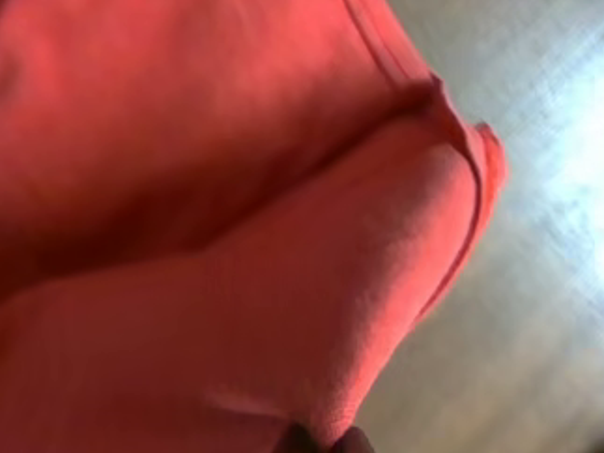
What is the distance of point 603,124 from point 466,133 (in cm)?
7.1

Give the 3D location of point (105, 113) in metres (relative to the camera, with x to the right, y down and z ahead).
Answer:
(-0.075, -0.043, 0.236)

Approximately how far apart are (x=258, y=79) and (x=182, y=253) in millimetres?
75

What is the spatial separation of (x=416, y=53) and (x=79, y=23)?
0.13m

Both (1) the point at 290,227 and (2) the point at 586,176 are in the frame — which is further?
(2) the point at 586,176

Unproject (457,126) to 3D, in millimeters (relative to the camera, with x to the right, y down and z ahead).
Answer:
(61, -39, 238)

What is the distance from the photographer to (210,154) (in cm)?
24.2

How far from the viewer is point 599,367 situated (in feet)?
0.94

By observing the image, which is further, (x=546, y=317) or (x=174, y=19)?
(x=546, y=317)

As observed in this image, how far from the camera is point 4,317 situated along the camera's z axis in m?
0.24

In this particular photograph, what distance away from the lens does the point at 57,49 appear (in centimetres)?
22.7

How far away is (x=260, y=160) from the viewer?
244 mm

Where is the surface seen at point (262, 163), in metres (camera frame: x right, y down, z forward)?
(-0.015, -0.025, 0.244)

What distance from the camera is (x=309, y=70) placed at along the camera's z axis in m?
0.24

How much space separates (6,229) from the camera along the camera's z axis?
0.24 m

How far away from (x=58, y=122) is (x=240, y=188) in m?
0.07

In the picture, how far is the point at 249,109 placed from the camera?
24.0 centimetres

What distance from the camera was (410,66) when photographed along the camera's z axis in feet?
0.79

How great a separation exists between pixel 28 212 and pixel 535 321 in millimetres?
224

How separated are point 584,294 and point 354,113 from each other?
0.14 metres
